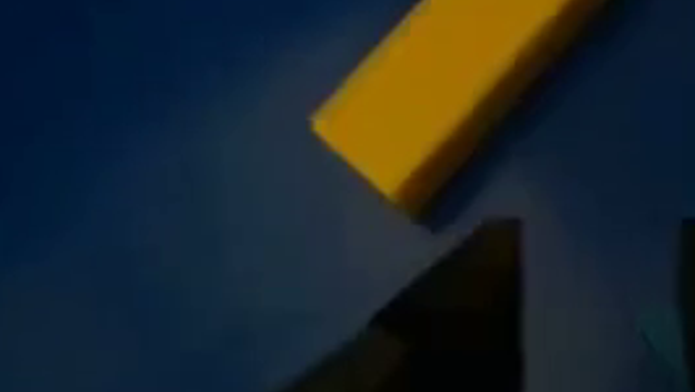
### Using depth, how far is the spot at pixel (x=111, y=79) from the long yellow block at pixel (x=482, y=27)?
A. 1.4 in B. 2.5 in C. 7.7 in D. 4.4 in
D.

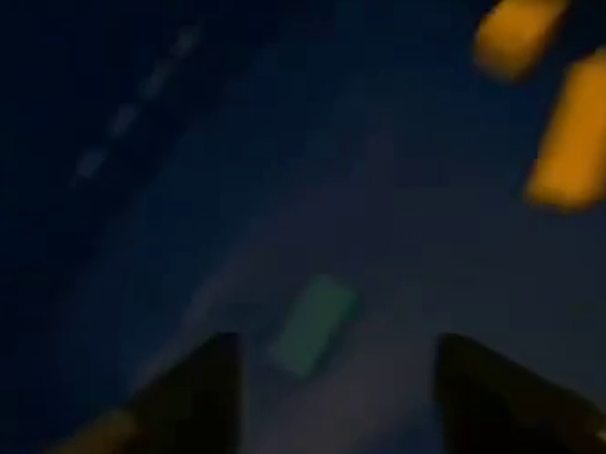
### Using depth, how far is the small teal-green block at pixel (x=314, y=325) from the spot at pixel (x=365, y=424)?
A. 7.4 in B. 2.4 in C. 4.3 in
B.

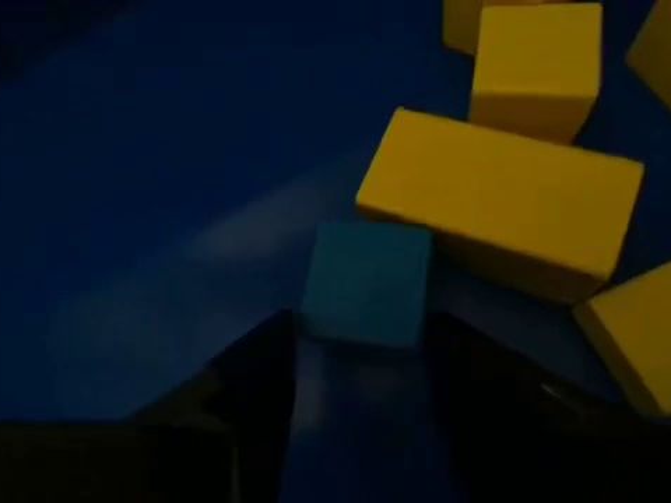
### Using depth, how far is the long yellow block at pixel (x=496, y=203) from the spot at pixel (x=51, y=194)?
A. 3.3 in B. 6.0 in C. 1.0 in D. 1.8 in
B.

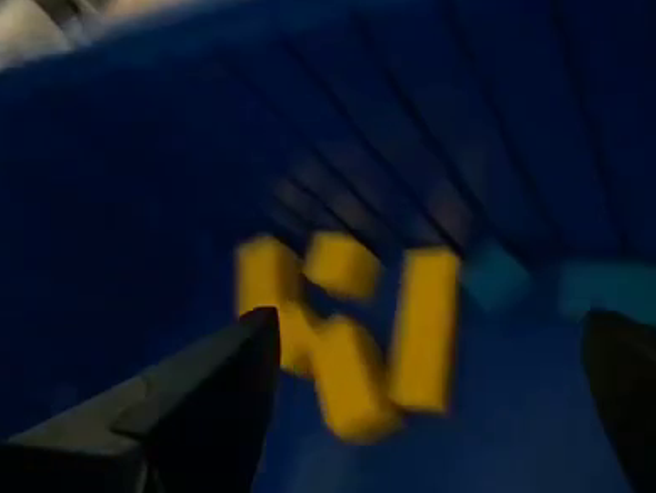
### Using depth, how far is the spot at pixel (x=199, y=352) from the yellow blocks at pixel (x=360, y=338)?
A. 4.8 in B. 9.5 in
B.

